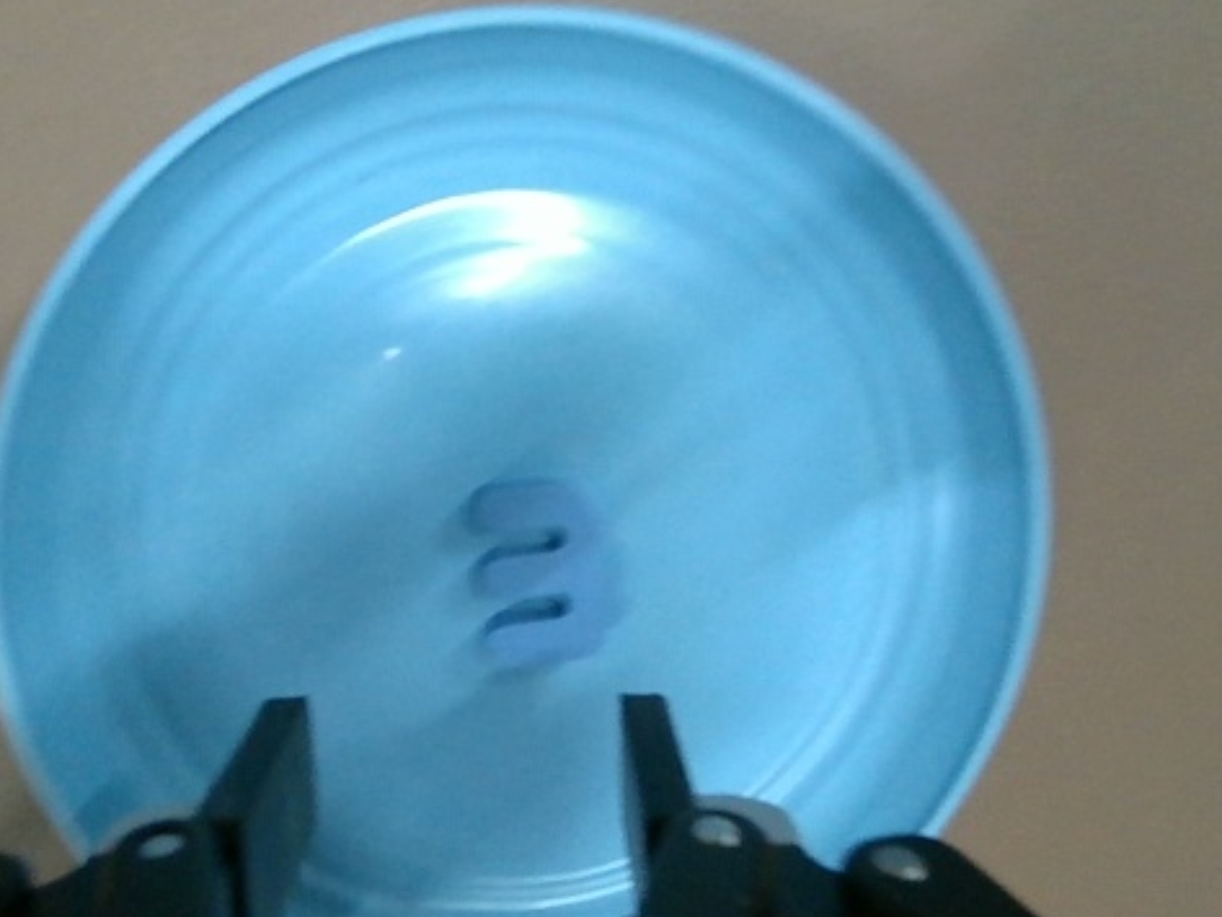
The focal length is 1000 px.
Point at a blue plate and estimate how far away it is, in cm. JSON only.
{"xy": [215, 269], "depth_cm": 18.3}
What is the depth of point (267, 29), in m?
0.190
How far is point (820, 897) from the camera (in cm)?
10.9
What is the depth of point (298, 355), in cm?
19.1
